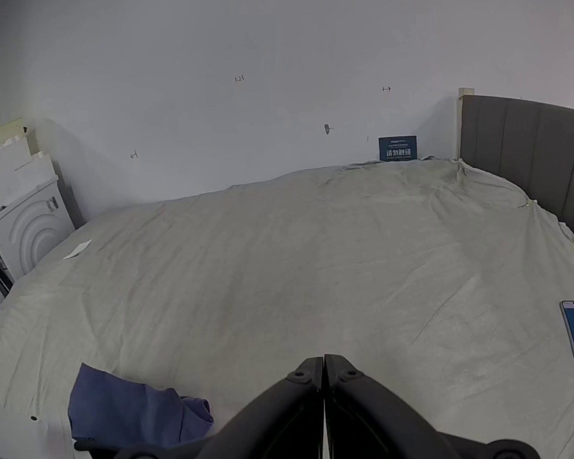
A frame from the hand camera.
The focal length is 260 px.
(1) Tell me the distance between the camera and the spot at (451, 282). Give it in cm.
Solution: around 35.8 centimetres
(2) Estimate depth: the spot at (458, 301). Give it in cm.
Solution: around 32.3 centimetres
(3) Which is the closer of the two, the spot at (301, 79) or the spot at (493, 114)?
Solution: the spot at (493, 114)
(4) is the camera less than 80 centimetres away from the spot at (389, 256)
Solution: yes
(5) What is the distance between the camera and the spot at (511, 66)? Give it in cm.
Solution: around 73.0 centimetres
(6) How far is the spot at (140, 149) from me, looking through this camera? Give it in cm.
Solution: around 115.9 centimetres
